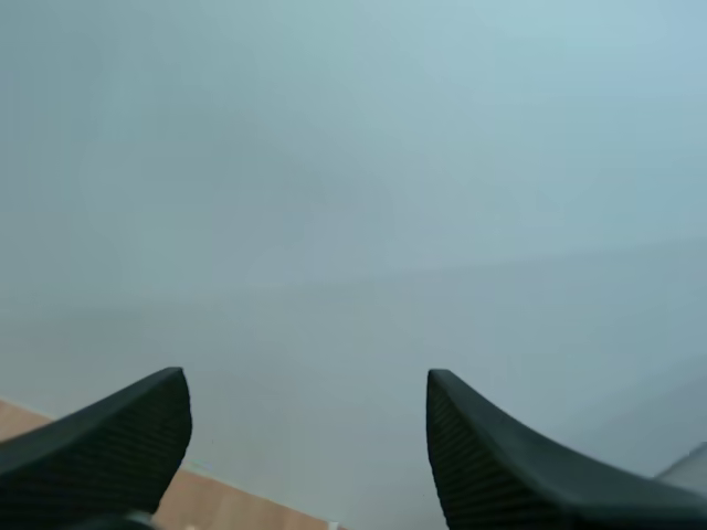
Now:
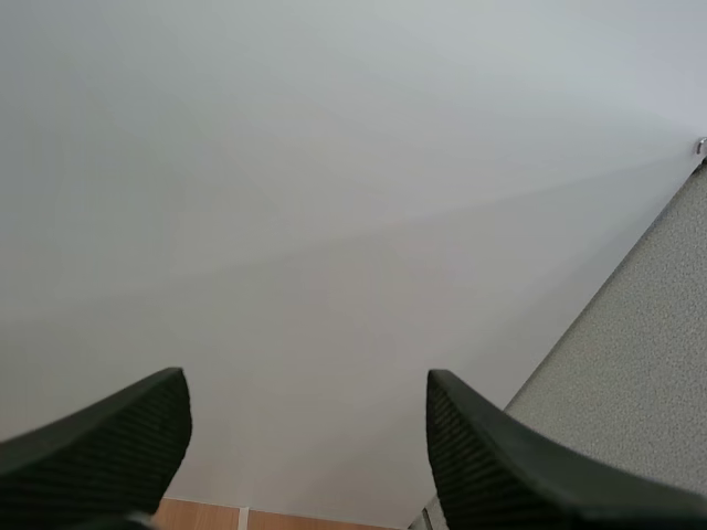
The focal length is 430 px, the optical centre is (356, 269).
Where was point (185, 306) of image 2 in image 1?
[307, 311]
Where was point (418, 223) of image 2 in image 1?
[586, 252]
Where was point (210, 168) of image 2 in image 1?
[358, 168]
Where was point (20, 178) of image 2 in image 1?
[170, 164]
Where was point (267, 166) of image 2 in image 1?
[422, 170]
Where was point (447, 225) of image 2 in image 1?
[623, 258]
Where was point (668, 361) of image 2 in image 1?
out of view
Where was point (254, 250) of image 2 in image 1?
[390, 261]
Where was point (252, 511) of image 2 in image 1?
[338, 527]
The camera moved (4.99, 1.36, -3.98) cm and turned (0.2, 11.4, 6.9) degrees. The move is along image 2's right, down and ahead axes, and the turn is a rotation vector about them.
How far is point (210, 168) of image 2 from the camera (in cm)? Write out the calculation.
Same point in image 1: (358, 168)
Lens distortion: small
Without the rotation = (358, 168) rotated by (-0.2, -11.4, -6.9) degrees = (259, 173)
Parallax in x = 259 - 210 = 49 px
Pixels from centre = 259 - 356 = -97 px
Depth = (focal length * move right - pixels from centre * move ahead) / parallax = (430 * 4.99 - (-97) * (-3.98)) / 49 = (2145.7 - 386.06) / 49 = 1759.64 / 49 = 35.9 cm
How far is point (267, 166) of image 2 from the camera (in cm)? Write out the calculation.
Same point in image 1: (422, 170)
Lens distortion: small
Without the rotation = (422, 170) rotated by (-0.2, -11.4, -6.9) degrees = (324, 170)
Parallax in x = 324 - 267 = 57 px
Pixels from centre = 324 - 356 = -32 px
Depth = (focal length * move right - pixels from centre * move ahead) / parallax = (430 * 4.99 - (-32) * (-3.98)) / 57 = (2145.7 - 127.36) / 57 = 2018.34 / 57 = 35.4 cm
